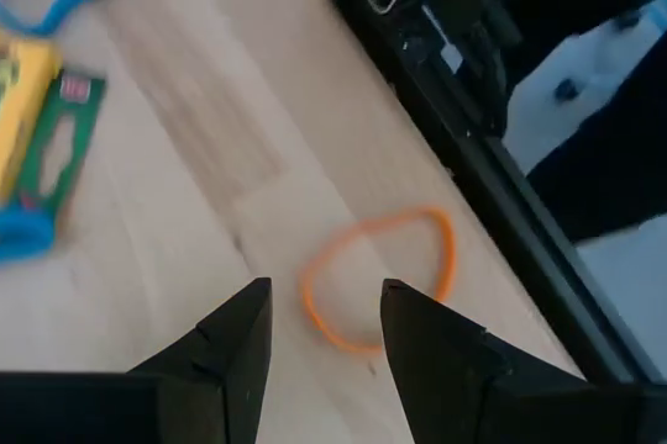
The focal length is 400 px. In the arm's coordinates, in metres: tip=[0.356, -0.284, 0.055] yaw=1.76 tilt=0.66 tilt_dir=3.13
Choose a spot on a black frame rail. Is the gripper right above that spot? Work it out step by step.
Black frame rail: pixel (507, 185)
Where the gripper would land: (295, 309)
Gap right in the image ≈ 0.093 m
Gap up in the image ≈ 0.054 m
Image right, in the arm's axes = (cos(yaw), sin(yaw)) = (cos(1.76), sin(1.76)) = (-0.188, 0.982)
Image up, in the arm's axes = (-sin(yaw), cos(yaw)) = (-0.982, -0.188)
Move = gap right × image right + gap up × image up = 0.093 × (-0.188, 0.982) + 0.054 × (-0.982, -0.188) = (-0.071, 0.081) m
Goal = tip + move = (0.356, -0.284) + (-0.071, 0.081) = (0.285, -0.203) m
Distance to move = √((-0.071)² + 0.081²) = 0.108 m
Lined up (within 0.02 m)? 0.108 ≥ 0.02, so no
